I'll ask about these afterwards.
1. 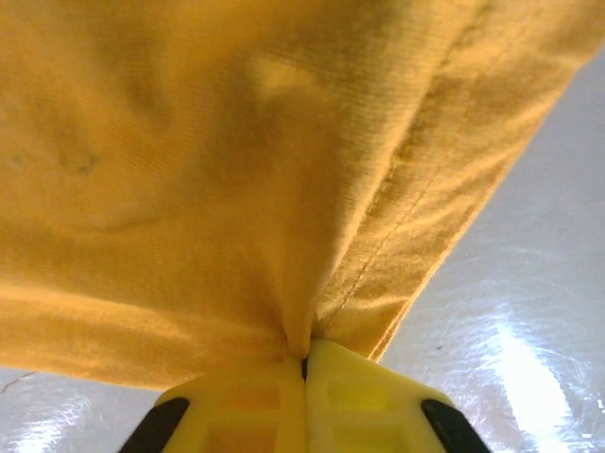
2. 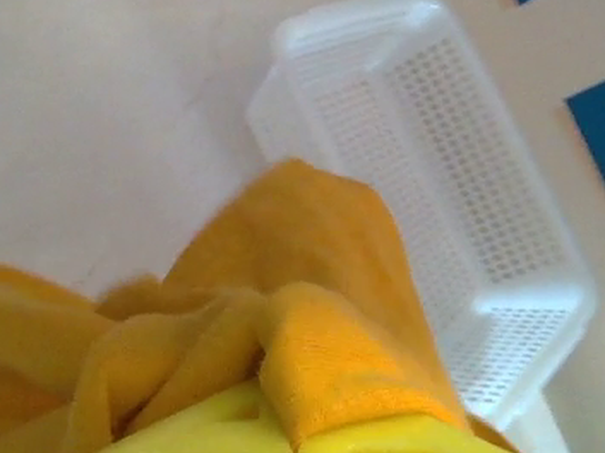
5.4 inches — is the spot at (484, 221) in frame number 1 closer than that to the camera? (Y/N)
Y
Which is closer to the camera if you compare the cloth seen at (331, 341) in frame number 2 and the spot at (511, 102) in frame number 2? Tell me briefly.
Should be the cloth seen at (331, 341) in frame number 2.
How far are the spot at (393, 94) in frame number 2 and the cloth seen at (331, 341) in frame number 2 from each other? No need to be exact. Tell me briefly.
25 inches
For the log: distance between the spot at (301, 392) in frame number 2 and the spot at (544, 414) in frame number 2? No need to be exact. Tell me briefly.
About 28 inches apart.
